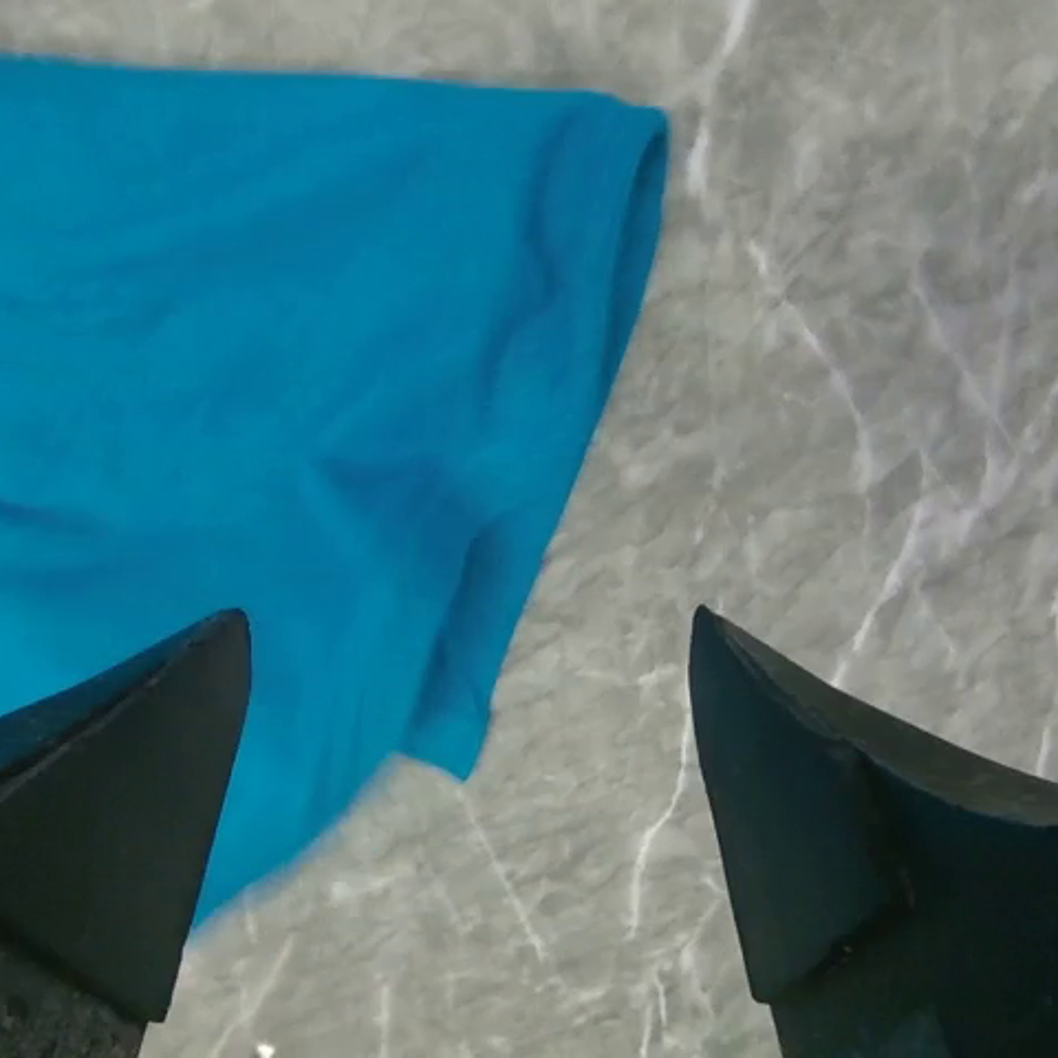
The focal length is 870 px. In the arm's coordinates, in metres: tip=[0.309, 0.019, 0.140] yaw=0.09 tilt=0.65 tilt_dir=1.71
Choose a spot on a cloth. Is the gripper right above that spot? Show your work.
Cloth: pixel (148, 351)
Going straight down, the gripper lands at: (499, 493)
Error right in the picture ≈ -0.107 m
Error up in the picture ≈ 0.044 m
Picture right, in the arm's axes = (cos(yaw), sin(yaw)) = (cos(0.09), sin(0.09)) = (0.996, 0.090)
Picture up, in the arm's axes = (-sin(yaw), cos(yaw)) = (-0.090, 0.996)
Move = error right * picture right + error up * picture up = -0.107 * (0.996, 0.090) + 0.044 * (-0.090, 0.996) = (-0.111, 0.034) m
New position = tip + move = (0.309, 0.019) + (-0.111, 0.034) = (0.198, 0.053) m
Distance to move = sqrt((-0.111)^2 + 0.034^2) = 0.116 m
Lined up (within 0.02 m)? 0.116 >= 0.02, so no
